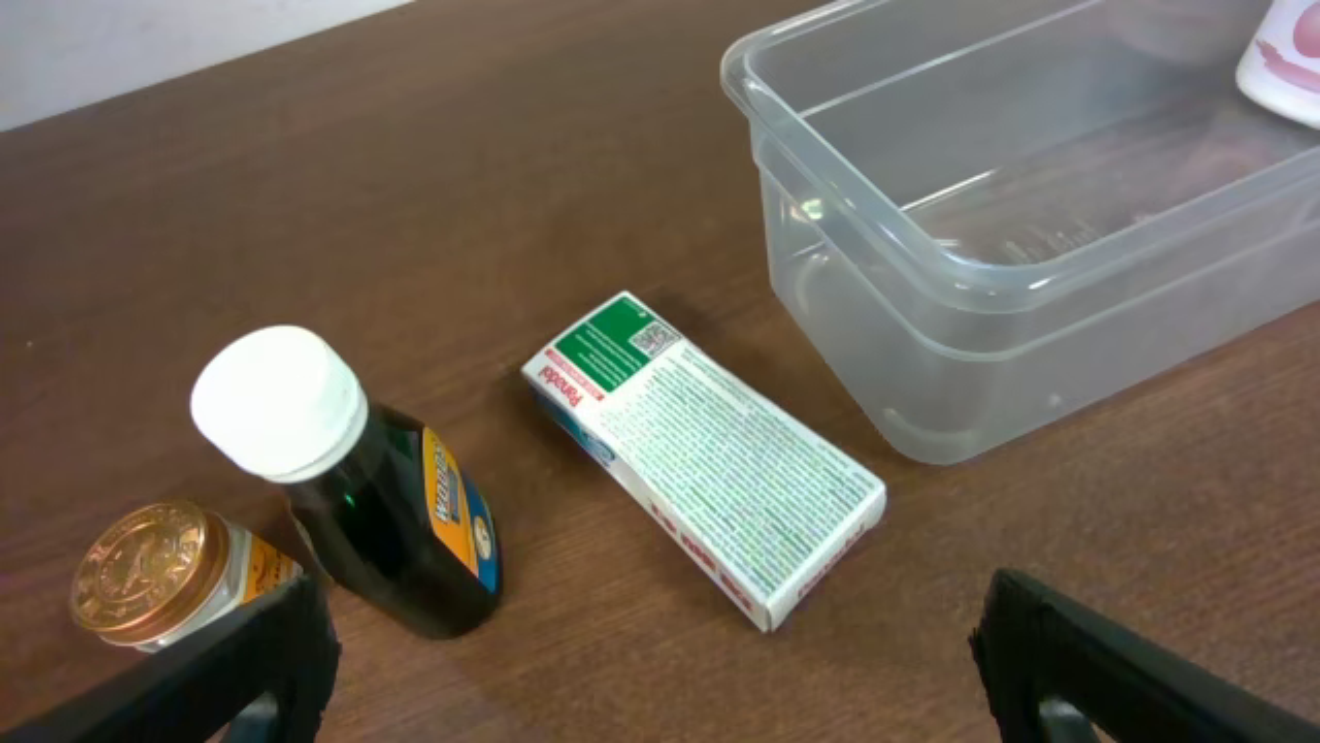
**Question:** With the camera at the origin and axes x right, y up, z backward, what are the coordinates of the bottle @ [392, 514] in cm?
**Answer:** (-6.6, -3.5, -16.4)

